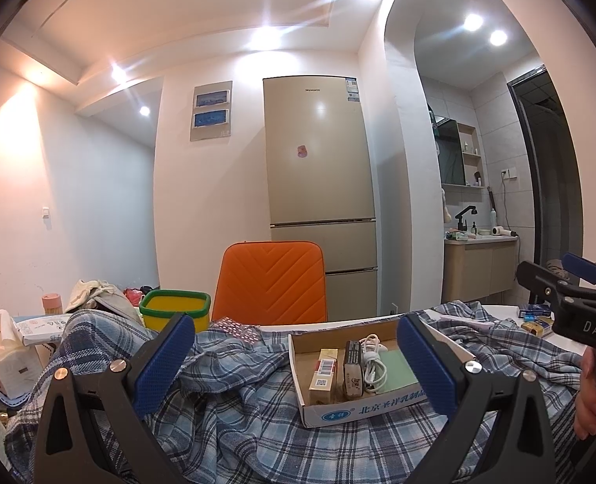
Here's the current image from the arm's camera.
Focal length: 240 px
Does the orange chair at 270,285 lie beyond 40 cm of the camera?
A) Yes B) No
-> A
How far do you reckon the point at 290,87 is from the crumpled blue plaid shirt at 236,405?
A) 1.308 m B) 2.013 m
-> A
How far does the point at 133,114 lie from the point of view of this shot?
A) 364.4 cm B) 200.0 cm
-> B
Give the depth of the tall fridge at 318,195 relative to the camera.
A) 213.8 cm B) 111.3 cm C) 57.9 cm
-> B
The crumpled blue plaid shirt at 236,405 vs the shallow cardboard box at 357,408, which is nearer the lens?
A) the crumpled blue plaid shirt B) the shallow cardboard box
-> B
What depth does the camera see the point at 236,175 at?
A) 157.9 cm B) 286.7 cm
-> A
